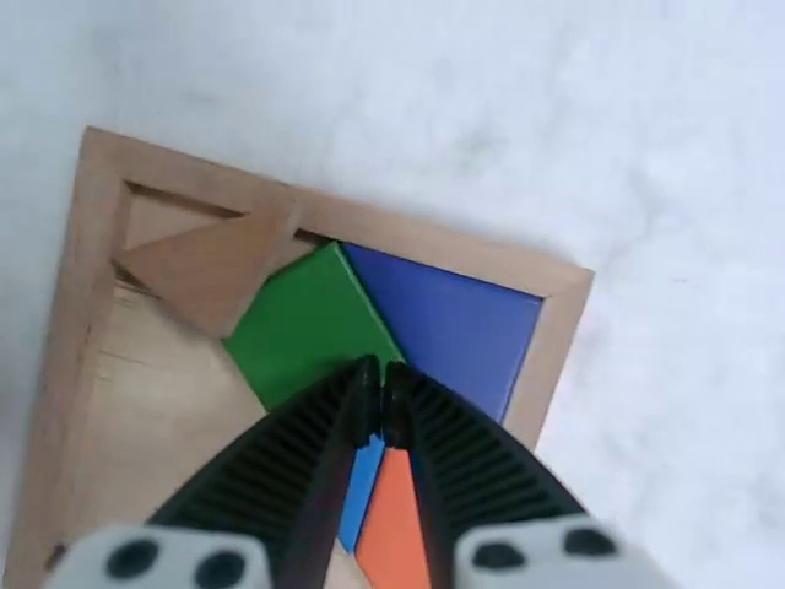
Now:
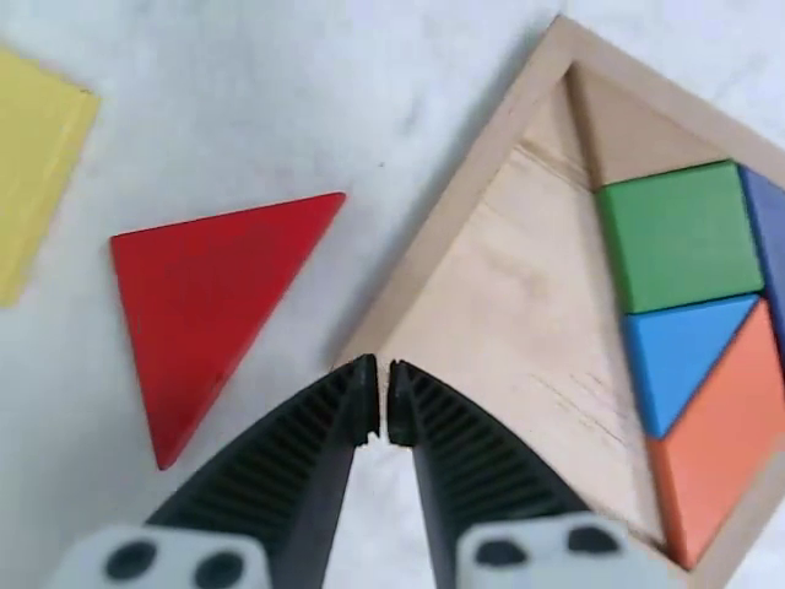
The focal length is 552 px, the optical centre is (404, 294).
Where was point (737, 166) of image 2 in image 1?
[339, 245]
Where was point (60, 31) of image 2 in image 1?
out of view
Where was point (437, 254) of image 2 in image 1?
[70, 423]
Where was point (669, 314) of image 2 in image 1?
hidden
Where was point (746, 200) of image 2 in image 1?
[356, 278]
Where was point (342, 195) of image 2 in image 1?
out of view
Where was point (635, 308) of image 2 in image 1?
hidden
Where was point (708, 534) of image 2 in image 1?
out of view
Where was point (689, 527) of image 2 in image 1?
out of view
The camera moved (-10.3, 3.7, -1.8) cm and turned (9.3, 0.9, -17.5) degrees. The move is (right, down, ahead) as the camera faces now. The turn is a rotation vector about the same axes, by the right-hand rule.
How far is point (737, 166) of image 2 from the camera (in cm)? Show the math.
Match in image 1: (339, 245)
Lens distortion: small
Corrected for the turn = (339, 245) rotated by (-9.3, -0.9, 17.5) degrees = (335, 315)
Shift in x = 335 - 737 = -402 px
Pixels from centre = 335 - 404 = -69 px
Depth = (focal length * move right - pixels from centre * move ahead) / shift = (552 * (-10.3) - (-69) * (-1.8)) / (-402) = (-5685.6 - 124.2) / (-402) = -5809.8 / (-402) = 14.5 cm
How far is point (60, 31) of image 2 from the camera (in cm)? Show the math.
Match in image 1: out of view, so can't triangulate
Estimated depth ≈ 15.7 cm
